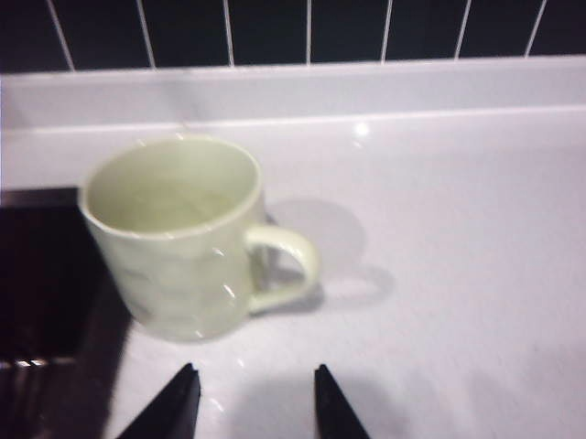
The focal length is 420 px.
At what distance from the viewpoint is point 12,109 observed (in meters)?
0.415

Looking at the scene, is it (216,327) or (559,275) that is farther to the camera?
(559,275)

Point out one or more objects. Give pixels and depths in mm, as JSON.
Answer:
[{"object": "mug", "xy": [178, 238], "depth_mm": 180}]

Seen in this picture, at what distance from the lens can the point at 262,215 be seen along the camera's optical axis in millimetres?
215

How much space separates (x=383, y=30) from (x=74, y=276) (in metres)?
0.362

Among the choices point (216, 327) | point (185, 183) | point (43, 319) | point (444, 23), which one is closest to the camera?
point (216, 327)

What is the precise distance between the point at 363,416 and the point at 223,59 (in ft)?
1.138

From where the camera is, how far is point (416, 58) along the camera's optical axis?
1.430ft

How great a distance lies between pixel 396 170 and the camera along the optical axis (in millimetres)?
378

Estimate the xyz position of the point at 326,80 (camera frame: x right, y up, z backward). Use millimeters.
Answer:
(29, 140, -425)

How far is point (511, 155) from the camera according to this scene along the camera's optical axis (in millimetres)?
398

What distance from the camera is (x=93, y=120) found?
16.88 inches

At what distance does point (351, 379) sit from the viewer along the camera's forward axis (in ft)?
0.737

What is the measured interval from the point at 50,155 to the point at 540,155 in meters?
0.463

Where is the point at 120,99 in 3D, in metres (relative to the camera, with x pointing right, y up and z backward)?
(-0.178, 0.119, -0.419)

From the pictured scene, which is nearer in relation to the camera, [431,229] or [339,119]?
[431,229]

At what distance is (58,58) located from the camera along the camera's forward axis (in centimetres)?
40.1

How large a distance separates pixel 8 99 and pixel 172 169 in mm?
275
